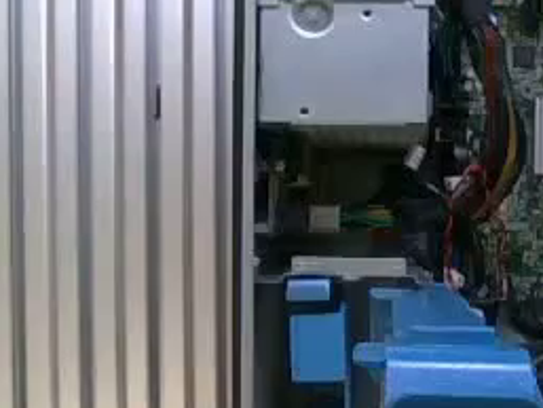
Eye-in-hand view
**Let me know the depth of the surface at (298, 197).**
0.36 m

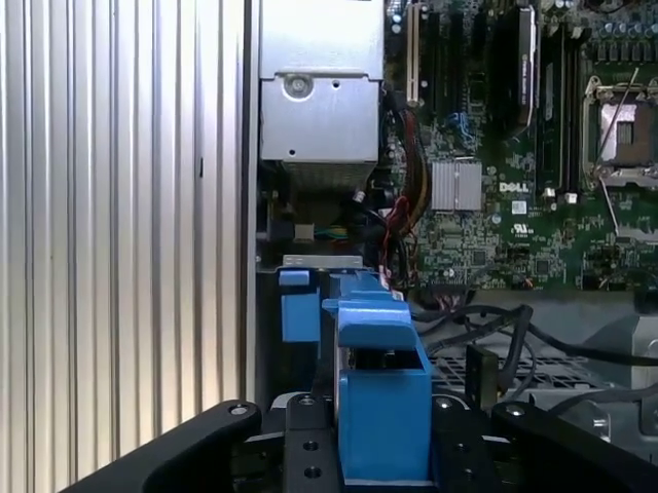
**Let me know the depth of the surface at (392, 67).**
0.36 m

